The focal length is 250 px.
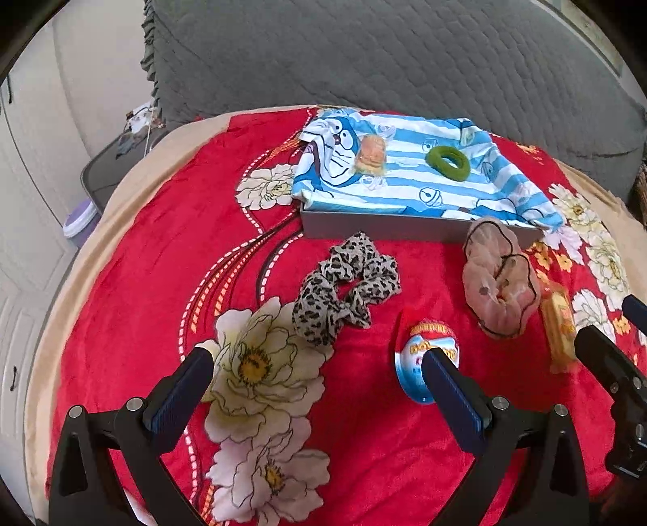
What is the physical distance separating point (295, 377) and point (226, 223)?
181 millimetres

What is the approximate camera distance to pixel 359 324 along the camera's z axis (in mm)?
190

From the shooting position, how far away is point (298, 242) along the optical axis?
0.861 ft

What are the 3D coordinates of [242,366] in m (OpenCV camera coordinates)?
(-0.063, 0.072, 0.187)

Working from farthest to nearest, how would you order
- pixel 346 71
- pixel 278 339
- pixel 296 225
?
pixel 346 71 → pixel 296 225 → pixel 278 339

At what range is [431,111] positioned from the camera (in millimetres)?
515

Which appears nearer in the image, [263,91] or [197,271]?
[197,271]

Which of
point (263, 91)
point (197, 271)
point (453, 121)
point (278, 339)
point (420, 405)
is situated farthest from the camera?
point (263, 91)

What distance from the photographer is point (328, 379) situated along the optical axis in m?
0.18

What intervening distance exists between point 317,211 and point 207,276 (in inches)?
4.96

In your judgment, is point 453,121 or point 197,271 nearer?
point 197,271

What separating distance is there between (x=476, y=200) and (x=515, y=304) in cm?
18.3

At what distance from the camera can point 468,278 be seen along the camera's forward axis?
0.641ft

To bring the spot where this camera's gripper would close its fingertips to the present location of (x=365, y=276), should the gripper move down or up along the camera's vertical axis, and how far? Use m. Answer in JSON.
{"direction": "up", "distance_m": 0.035}

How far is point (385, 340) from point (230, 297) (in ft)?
0.46

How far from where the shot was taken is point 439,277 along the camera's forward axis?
0.23 meters

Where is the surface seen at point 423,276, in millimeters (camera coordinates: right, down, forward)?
(103, -1, 235)

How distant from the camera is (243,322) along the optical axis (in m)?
0.21

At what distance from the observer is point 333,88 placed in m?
0.50

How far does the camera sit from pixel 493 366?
17.2 cm

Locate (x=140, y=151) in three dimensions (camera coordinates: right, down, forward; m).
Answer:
(-0.566, -0.396, 0.562)

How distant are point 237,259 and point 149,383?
14.7 centimetres

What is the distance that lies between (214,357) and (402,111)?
2.229 feet

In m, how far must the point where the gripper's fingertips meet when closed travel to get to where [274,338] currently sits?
0.08

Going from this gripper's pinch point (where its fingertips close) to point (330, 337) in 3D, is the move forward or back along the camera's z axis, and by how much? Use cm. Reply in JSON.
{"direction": "forward", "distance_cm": 6.0}

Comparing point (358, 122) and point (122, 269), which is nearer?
point (122, 269)

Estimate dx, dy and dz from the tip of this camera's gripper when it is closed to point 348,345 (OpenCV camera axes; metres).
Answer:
(0.024, 0.021, 0.069)
